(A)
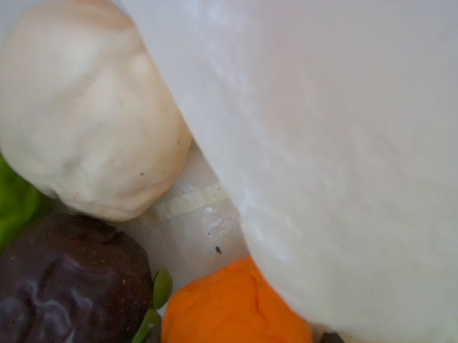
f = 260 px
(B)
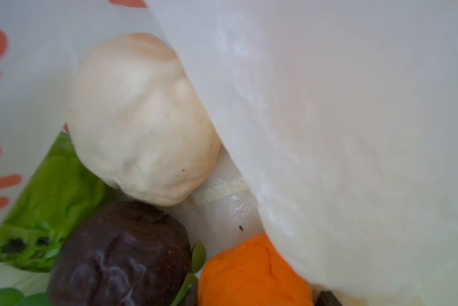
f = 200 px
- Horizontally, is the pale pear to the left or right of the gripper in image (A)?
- Left.
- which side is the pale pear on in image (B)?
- Left.
